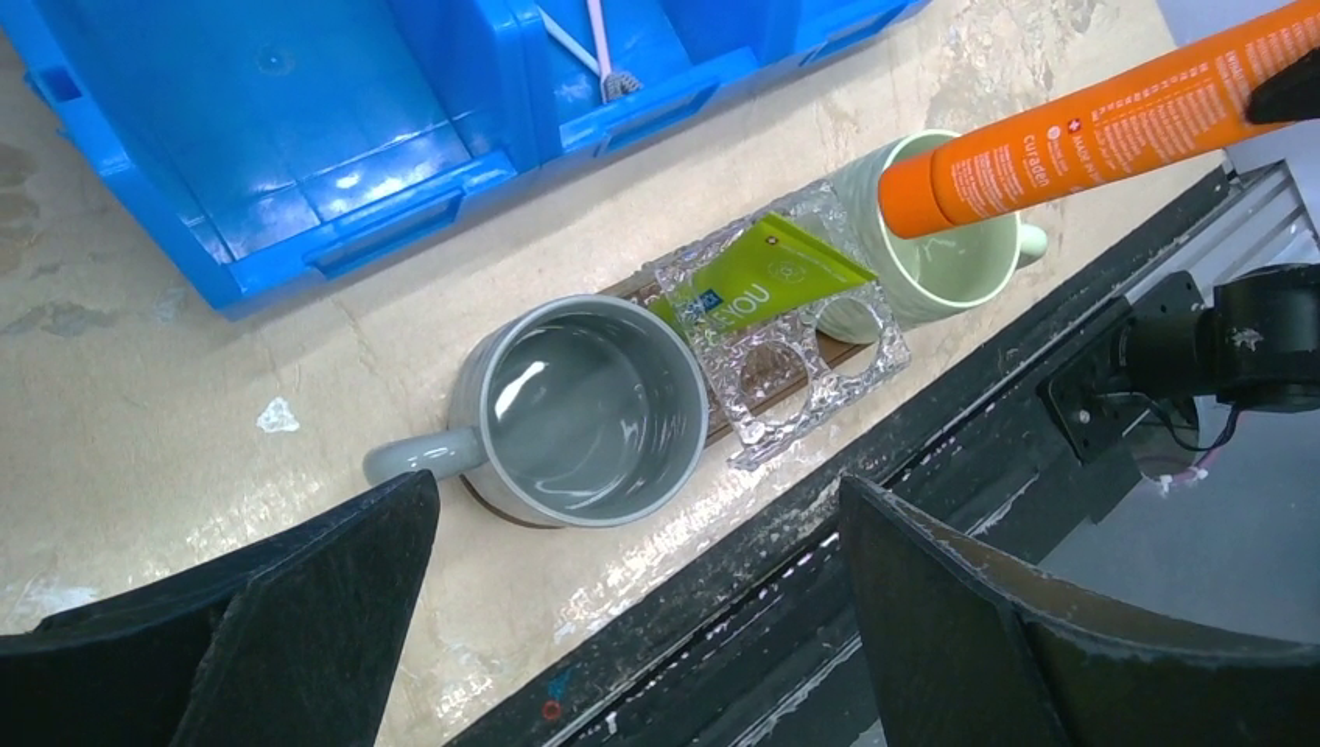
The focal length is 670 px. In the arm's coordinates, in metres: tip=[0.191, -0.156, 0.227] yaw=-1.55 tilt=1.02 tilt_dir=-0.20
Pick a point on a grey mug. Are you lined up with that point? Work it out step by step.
Grey mug: at (570, 442)
Spot straight below the gripper: (521, 479)
Offset right in the image ≈ 0.023 m
Offset up in the image ≈ 0.019 m
Image right, in the arm's axes = (cos(yaw), sin(yaw)) = (cos(-1.55), sin(-1.55)) = (0.021, -1.000)
Image up, in the arm's axes = (-sin(yaw), cos(yaw)) = (1.000, 0.021)
Move = offset right × image right + offset up × image up = 0.023 × (0.021, -1.000) + 0.019 × (1.000, 0.021) = (0.019, -0.023) m
Goal = tip + move = (0.191, -0.156) + (0.019, -0.023) = (0.210, -0.179) m
Distance to move = √(0.019² + (-0.023)²) = 0.030 m
Lined up (within 0.02 m)? 0.030 ≥ 0.02, so no
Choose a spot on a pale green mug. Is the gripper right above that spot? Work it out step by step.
Pale green mug: at (947, 271)
Spot straight below the gripper: (521, 479)
Offset right in the image ≈ 0.233 m
Offset up in the image ≈ 0.118 m
Image right, in the arm's axes = (cos(yaw), sin(yaw)) = (cos(-1.55), sin(-1.55)) = (0.021, -1.000)
Image up, in the arm's axes = (-sin(yaw), cos(yaw)) = (1.000, 0.021)
Move = offset right × image right + offset up × image up = 0.233 × (0.021, -1.000) + 0.118 × (1.000, 0.021) = (0.123, -0.231) m
Goal = tip + move = (0.191, -0.156) + (0.123, -0.231) = (0.314, -0.387) m
Distance to move = √(0.123² + (-0.231)²) = 0.262 m
Lined up (within 0.02 m)? 0.262 ≥ 0.02, so no
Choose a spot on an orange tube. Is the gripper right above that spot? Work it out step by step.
Orange tube: at (1162, 115)
Spot straight below the gripper: (521, 479)
Offset right in the image ≈ 0.137 m
Offset up in the image ≈ 0.099 m
Image right, in the arm's axes = (cos(yaw), sin(yaw)) = (cos(-1.55), sin(-1.55)) = (0.021, -1.000)
Image up, in the arm's axes = (-sin(yaw), cos(yaw)) = (1.000, 0.021)
Move = offset right × image right + offset up × image up = 0.137 × (0.021, -1.000) + 0.099 × (1.000, 0.021) = (0.102, -0.135) m
Goal = tip + move = (0.191, -0.156) + (0.102, -0.135) = (0.293, -0.291) m
Distance to move = √(0.102² + (-0.135)²) = 0.169 m
Lined up (within 0.02 m)? 0.169 ≥ 0.02, so no
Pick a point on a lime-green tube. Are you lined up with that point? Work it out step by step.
Lime-green tube: at (777, 271)
Spot straight below the gripper: (521, 479)
Offset right in the image ≈ 0.073 m
Offset up in the image ≈ 0.076 m
Image right, in the arm's axes = (cos(yaw), sin(yaw)) = (cos(-1.55), sin(-1.55)) = (0.021, -1.000)
Image up, in the arm's axes = (-sin(yaw), cos(yaw)) = (1.000, 0.021)
Move = offset right × image right + offset up × image up = 0.073 × (0.021, -1.000) + 0.076 × (1.000, 0.021) = (0.078, -0.071) m
Goal = tip + move = (0.191, -0.156) + (0.078, -0.071) = (0.269, -0.227) m
Distance to move = √(0.078² + (-0.071)²) = 0.105 m
Lined up (within 0.02 m)? 0.105 ≥ 0.02, so no
